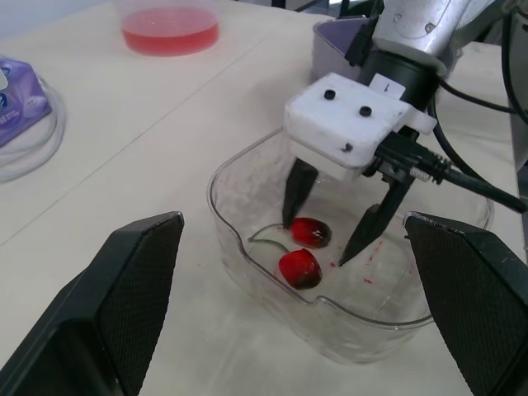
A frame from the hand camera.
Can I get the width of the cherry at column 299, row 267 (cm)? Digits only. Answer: 2.5
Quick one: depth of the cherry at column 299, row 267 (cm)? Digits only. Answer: 22.6
